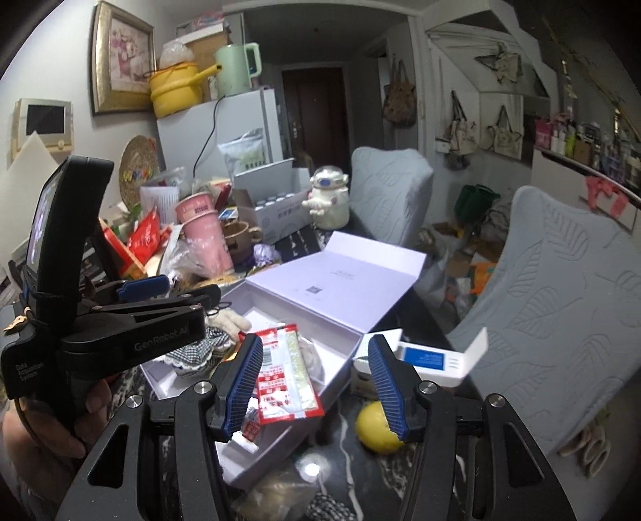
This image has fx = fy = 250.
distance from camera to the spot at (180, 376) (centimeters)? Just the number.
27.9
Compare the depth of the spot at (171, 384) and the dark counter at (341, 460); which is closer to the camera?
dark counter at (341, 460)
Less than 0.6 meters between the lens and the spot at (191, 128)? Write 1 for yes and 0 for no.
0
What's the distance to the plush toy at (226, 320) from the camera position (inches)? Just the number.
12.6
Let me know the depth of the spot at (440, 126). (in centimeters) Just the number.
145.3
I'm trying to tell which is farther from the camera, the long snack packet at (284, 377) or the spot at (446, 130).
spot at (446, 130)
